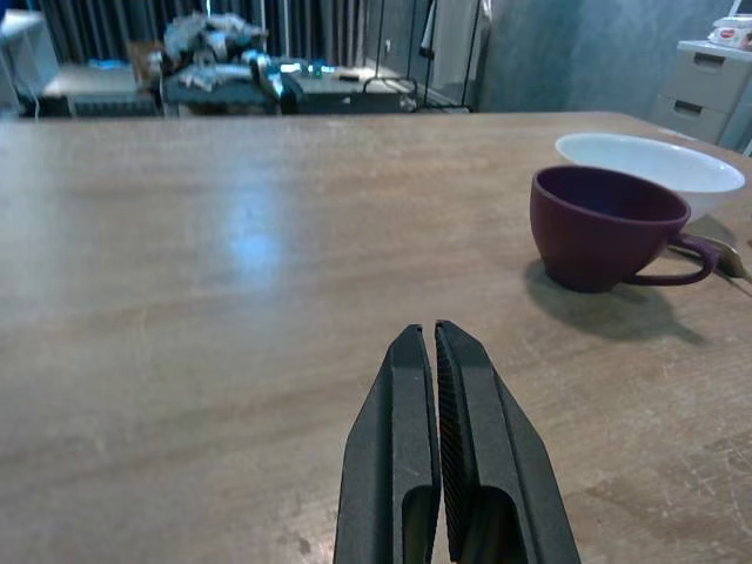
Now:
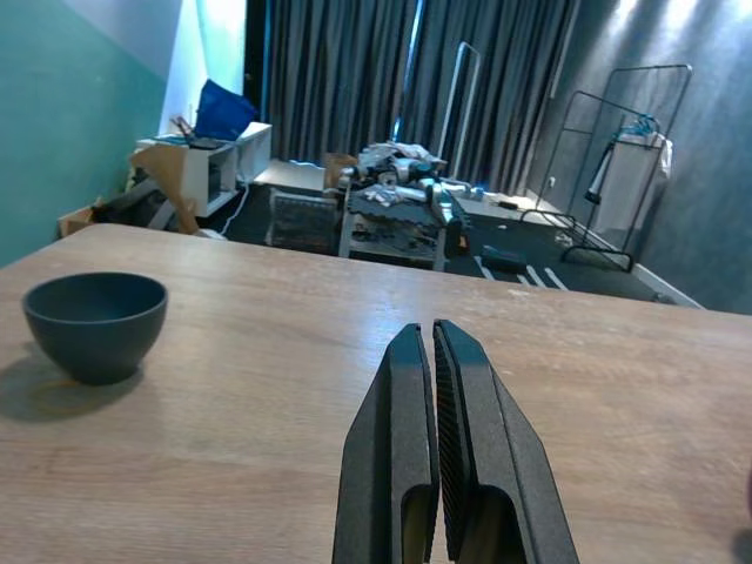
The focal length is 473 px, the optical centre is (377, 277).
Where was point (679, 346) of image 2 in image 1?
[491, 142]
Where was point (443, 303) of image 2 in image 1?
[254, 144]
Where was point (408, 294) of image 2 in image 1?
[210, 141]
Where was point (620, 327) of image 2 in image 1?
[438, 136]
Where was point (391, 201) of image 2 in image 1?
[214, 84]
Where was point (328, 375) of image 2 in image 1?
[104, 225]
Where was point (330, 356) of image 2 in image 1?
[108, 208]
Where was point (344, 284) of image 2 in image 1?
[130, 143]
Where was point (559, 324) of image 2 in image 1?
[378, 142]
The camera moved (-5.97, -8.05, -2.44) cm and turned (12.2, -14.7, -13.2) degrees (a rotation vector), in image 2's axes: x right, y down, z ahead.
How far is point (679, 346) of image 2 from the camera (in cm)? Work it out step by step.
Same point in image 1: (491, 142)
Lens distortion: small
Without the rotation = (491, 142) rotated by (-12.2, 14.7, 13.2) degrees = (643, 283)
Parallax in y = 283 - 346 = -63 px
Pixels from centre = 283 - 277 = 6 px
Depth = (focal length * move down - pixels from centre * move ahead) / parallax = (473 * (-8.05) - 6 * (-2.44)) / (-63) = (-3807.65 - (-14.64)) / (-63) = -3793.01 / (-63) = 60.2 cm
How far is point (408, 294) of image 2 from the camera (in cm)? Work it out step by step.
Same point in image 1: (210, 141)
Lens distortion: small
Without the rotation = (210, 141) rotated by (-12.2, 14.7, 13.2) degrees = (362, 231)
Parallax in y = 231 - 294 = -63 px
Pixels from centre = 231 - 277 = -46 px
Depth = (focal length * move down - pixels from centre * move ahead) / parallax = (473 * (-8.05) - (-46) * (-2.44)) / (-63) = (-3807.65 - 112.24) / (-63) = -3919.89 / (-63) = 62.2 cm
